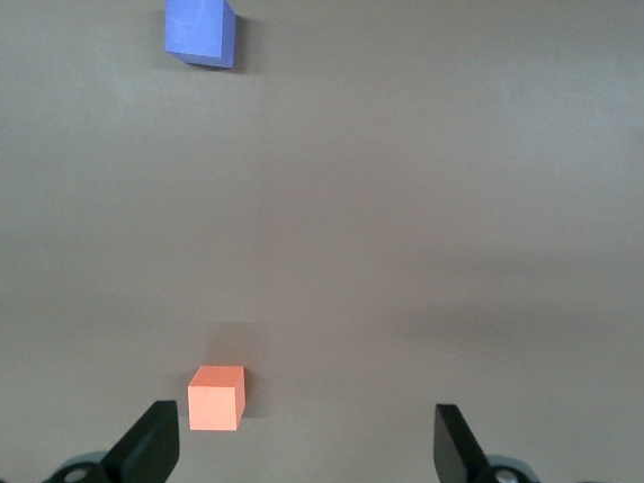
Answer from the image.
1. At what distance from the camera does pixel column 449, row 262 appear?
57.2cm.
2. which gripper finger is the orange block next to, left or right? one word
left
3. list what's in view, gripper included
blue block, orange block, black gripper fingers
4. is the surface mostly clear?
Yes, most of the surface is empty.
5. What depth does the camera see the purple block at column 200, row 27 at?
46.9cm.
